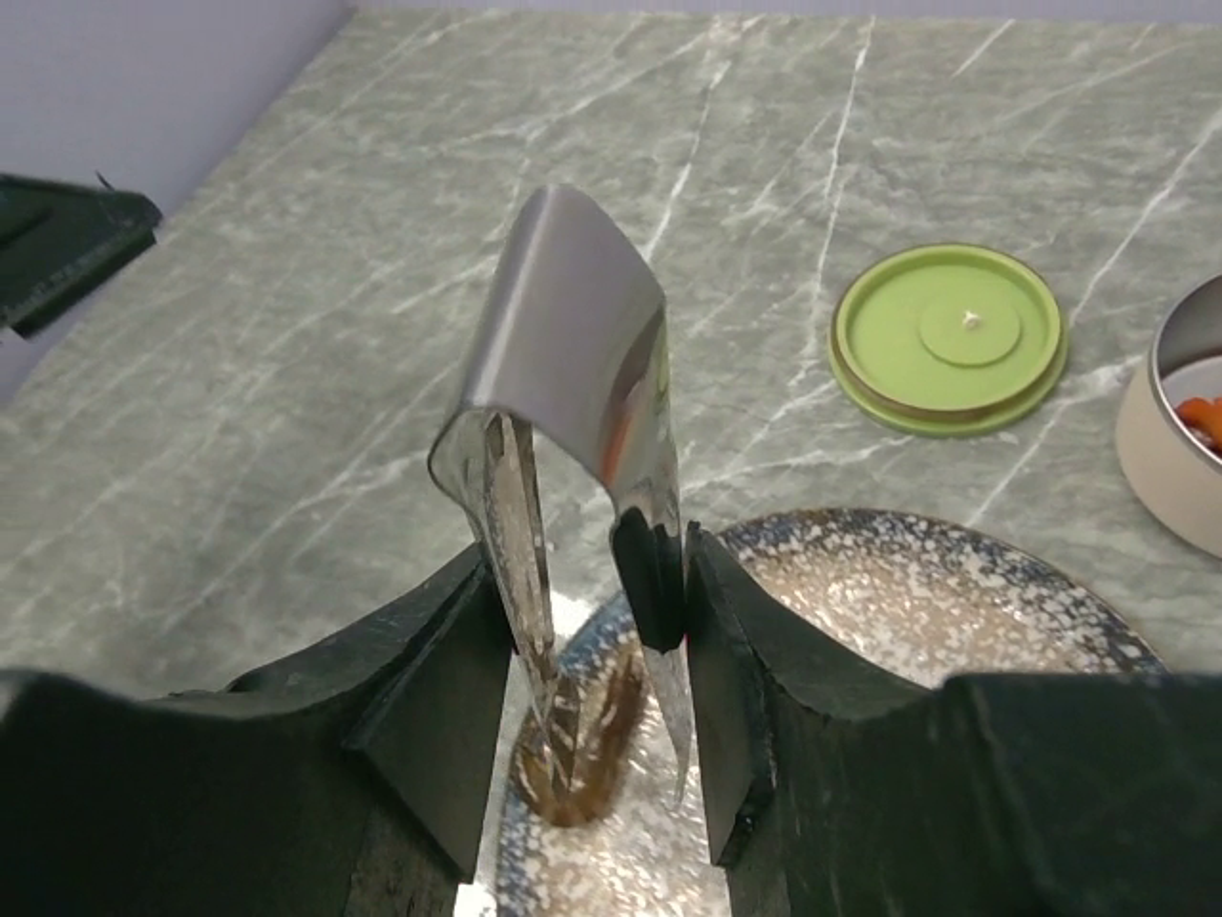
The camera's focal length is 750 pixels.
As seen in the frame, should the lid near column 948, row 335 be carried up or down to reach the large speckled grey plate near column 936, row 600?
Answer:
down
To be horizontally centred in the wrist-camera photo, does the lid near column 948, row 335 need to move right or left?
Answer:
left
Should the large speckled grey plate near column 936, row 600 go left or right if it is to be horizontally centred in this photo?
Answer:
left
Is the lid near column 948, row 335 narrow enough for gripper fingers that max out at 4.4 cm? (Y/N)
Answer:
N
